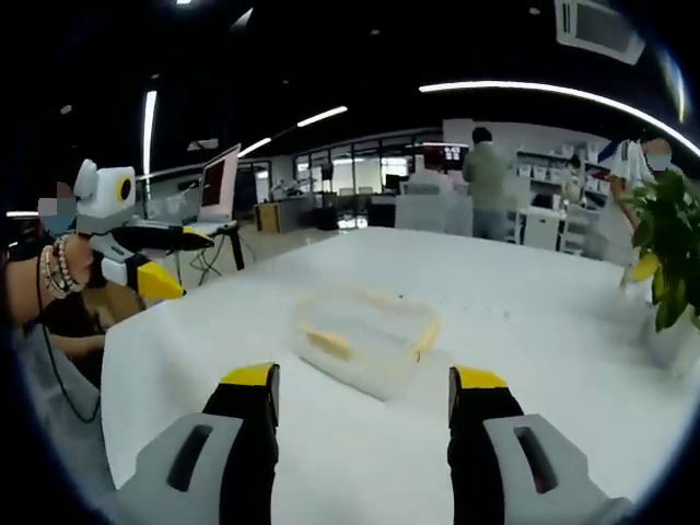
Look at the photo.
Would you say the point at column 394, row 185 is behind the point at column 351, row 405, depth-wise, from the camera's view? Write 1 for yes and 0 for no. 1
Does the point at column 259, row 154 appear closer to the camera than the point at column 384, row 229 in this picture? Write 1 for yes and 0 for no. 0
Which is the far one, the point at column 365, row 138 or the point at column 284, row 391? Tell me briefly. The farther one is the point at column 365, row 138.
